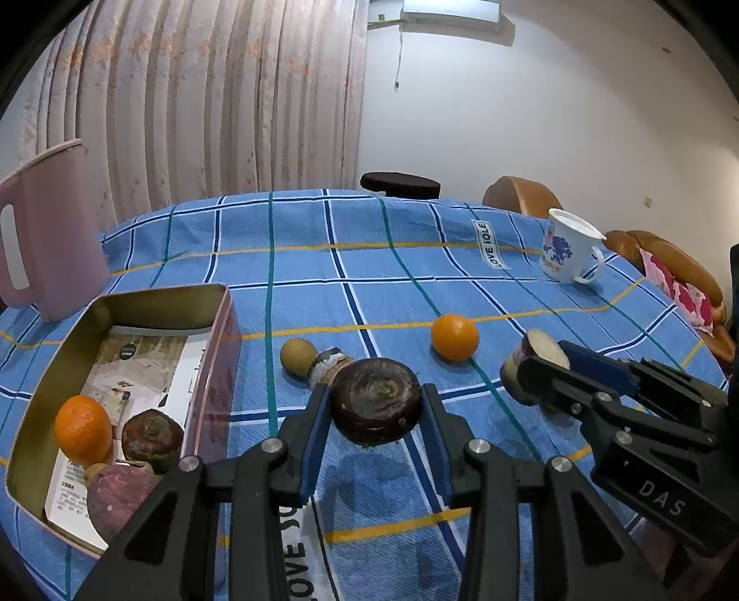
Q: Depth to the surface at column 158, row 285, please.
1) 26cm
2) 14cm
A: 1
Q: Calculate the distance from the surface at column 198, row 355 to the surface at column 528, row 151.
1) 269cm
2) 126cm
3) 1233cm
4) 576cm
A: 1
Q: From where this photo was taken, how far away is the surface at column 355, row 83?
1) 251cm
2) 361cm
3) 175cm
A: 3
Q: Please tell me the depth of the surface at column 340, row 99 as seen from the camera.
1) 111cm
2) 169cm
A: 2
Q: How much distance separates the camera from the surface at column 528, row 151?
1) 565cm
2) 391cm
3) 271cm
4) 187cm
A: 4
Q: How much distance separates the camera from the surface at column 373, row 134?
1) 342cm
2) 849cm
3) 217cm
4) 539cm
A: 3
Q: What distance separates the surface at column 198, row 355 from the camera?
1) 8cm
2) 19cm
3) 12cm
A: 2
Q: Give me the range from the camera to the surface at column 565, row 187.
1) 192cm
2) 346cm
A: 1
